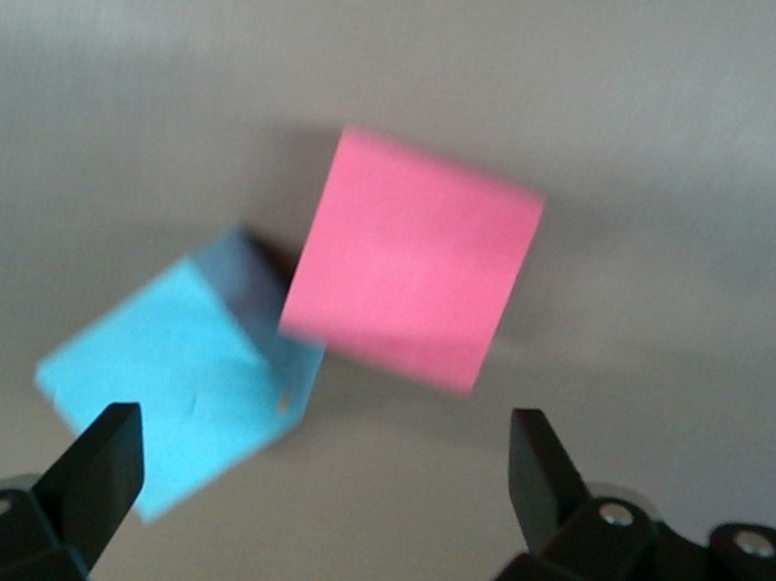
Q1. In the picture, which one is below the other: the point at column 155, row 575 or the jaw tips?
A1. In the picture, the point at column 155, row 575 is below the jaw tips.

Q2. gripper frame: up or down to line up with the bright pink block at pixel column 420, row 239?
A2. Move the gripper up.

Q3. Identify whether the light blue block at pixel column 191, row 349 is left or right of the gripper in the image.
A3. Left, that's it.

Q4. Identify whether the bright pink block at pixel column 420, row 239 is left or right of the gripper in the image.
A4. Right, that's it.

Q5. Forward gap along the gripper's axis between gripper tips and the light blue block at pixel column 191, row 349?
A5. 2.1 cm ahead.

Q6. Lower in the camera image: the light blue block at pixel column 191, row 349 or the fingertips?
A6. The fingertips are lower in the camera image.

